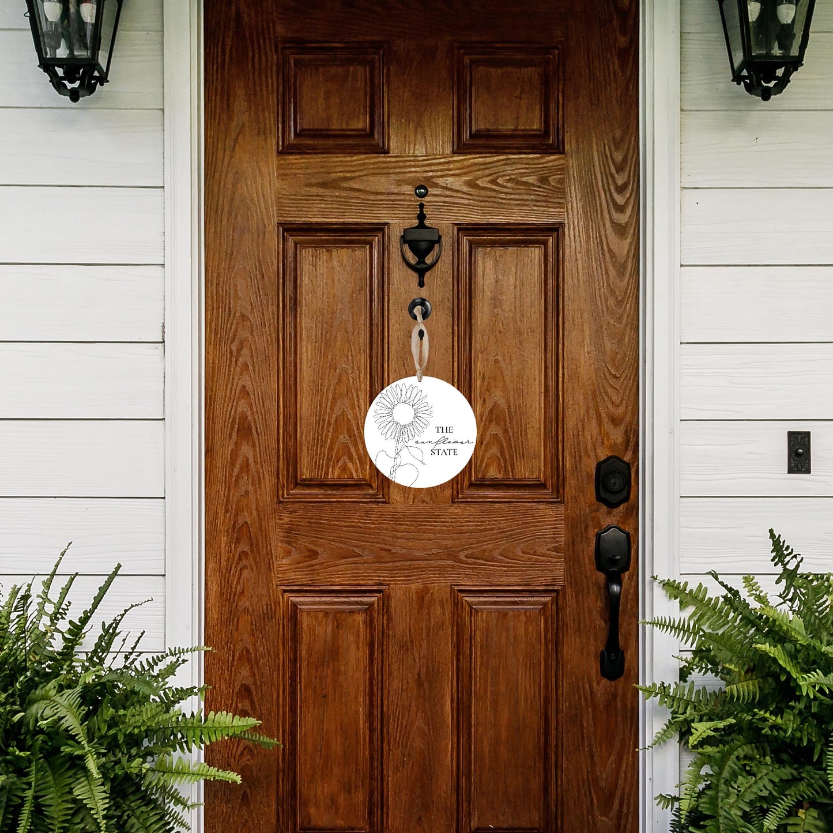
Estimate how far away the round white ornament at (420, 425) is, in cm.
155.9
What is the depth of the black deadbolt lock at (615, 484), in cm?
155.9
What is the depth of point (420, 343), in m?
1.55
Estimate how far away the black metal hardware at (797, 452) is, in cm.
149.9
